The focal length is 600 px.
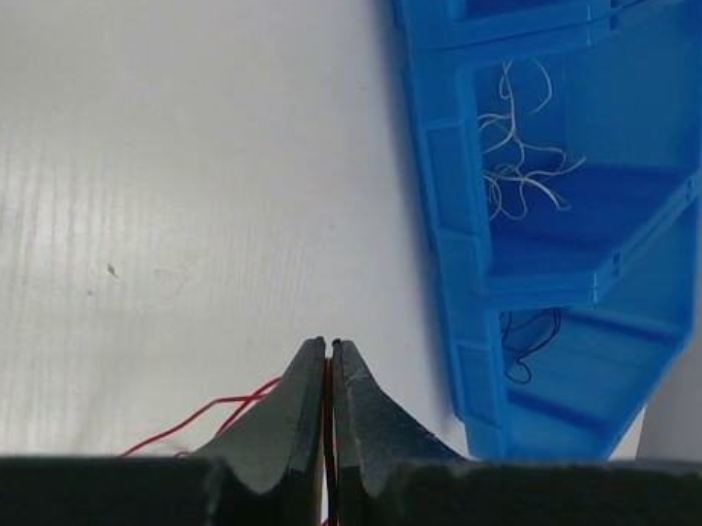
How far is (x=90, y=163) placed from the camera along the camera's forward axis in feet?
0.814

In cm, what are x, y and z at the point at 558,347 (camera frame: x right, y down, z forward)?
(19.0, 7.8, 54.9)

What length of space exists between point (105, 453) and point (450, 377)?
0.881ft

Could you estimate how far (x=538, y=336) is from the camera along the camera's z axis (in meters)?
0.558

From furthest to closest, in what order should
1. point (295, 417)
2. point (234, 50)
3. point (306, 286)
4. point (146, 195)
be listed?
1. point (306, 286)
2. point (234, 50)
3. point (146, 195)
4. point (295, 417)

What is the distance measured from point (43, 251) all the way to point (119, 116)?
0.065m

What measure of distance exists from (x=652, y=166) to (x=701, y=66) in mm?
83

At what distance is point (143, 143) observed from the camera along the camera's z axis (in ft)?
0.864

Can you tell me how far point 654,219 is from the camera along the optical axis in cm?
41.7

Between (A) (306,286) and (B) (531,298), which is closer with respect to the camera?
(A) (306,286)

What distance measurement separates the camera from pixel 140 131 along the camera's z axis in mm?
261

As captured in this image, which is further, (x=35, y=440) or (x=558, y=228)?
(x=558, y=228)

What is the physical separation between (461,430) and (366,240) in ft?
0.691

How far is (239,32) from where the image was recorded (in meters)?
0.289

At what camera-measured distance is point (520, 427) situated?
1.521ft

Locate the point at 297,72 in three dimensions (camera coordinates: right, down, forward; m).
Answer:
(-0.029, -0.100, 0.317)

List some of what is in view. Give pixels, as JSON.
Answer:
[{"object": "red cable", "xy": [219, 402]}]

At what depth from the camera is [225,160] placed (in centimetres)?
29.5
